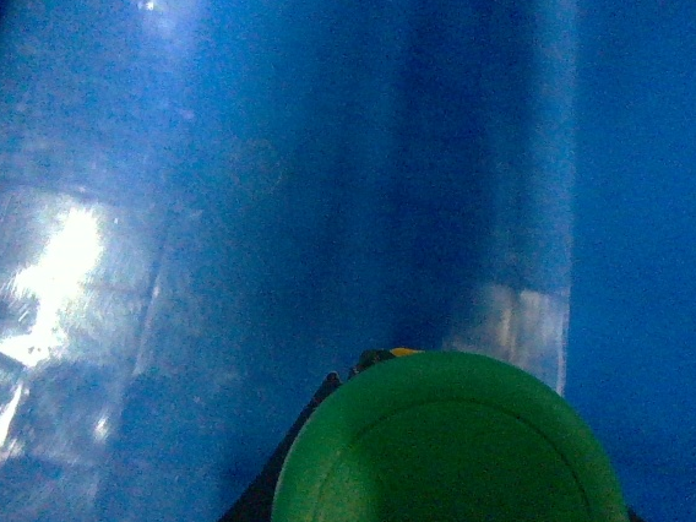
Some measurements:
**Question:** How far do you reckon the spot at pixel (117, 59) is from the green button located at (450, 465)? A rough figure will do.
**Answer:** 0.24 metres

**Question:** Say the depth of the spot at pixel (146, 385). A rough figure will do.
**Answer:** 0.20 metres

